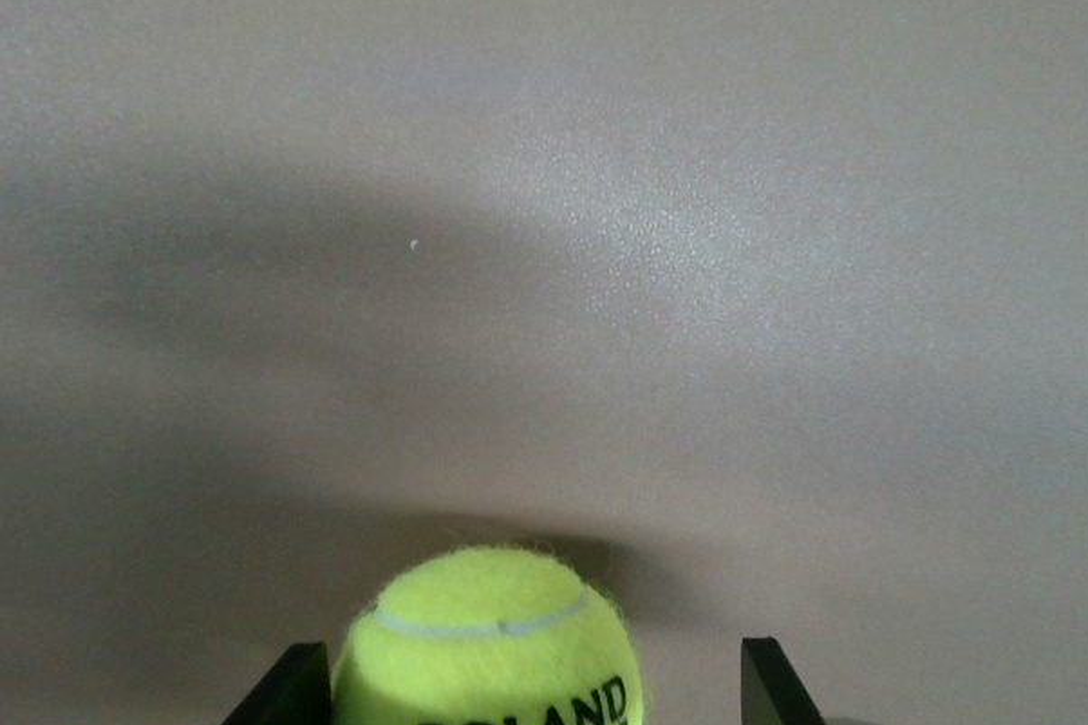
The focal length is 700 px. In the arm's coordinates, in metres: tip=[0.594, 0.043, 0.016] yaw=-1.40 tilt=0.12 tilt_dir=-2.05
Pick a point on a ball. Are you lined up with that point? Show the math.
Ball: at (488, 686)
Going straight down, the gripper lands at: (536, 655)
Offset right in the picture: about -0.010 m
Offset up in the picture: about 0.018 m (measured in the arm's xy plane; from this camera angle, the point appears below the landing spot)
Picture right, in the arm's axes = (cos(yaw), sin(yaw)) = (cos(-1.40), sin(-1.40)) = (0.170, -0.985)
Picture up, in the arm's axes = (-sin(yaw), cos(yaw)) = (0.985, 0.170)
Move = offset right * picture right + offset up * picture up = -0.010 * (0.170, -0.985) + 0.018 * (0.985, 0.170) = (0.016, 0.013) m
Goal = tip + move = (0.594, 0.043) + (0.016, 0.013) = (0.610, 0.056) m
Distance to move = sqrt(0.016^2 + 0.013^2) = 0.021 m
Lined up (within 0.02 m)? 0.021 >= 0.02, so no
